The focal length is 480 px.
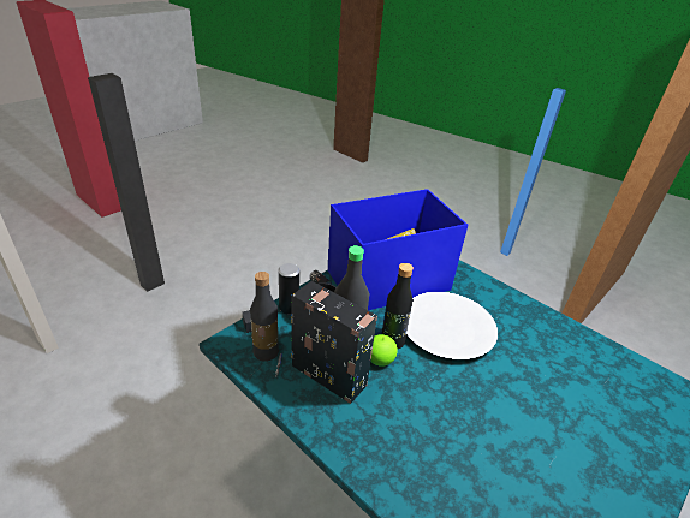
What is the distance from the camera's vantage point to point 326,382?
3.426 ft

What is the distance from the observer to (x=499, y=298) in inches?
53.08

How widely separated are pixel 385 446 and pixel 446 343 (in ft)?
1.108

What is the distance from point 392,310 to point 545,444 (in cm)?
41.6

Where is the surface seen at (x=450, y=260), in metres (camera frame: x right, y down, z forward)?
(0.282, 0.004, 1.286)

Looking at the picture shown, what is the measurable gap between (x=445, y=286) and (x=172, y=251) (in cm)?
182.0

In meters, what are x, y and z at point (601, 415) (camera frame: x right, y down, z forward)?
(0.561, 0.342, 1.049)

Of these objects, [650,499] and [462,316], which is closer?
[650,499]

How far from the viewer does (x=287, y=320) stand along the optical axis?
1.221 m

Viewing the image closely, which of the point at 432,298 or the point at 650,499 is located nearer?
the point at 650,499

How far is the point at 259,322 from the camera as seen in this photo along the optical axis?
1.034 meters

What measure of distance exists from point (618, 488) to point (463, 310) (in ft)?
1.701

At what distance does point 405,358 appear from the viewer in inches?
44.98

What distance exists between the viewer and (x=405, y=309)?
1088mm

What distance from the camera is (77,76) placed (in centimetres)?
245.4

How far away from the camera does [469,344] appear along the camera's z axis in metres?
1.190

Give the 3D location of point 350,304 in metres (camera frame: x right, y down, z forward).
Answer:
(0.011, 0.092, 0.960)

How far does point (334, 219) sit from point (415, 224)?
28.9 cm

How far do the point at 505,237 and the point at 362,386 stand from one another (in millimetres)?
2008

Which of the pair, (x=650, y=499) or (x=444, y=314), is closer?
(x=650, y=499)

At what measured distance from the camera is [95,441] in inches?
67.14
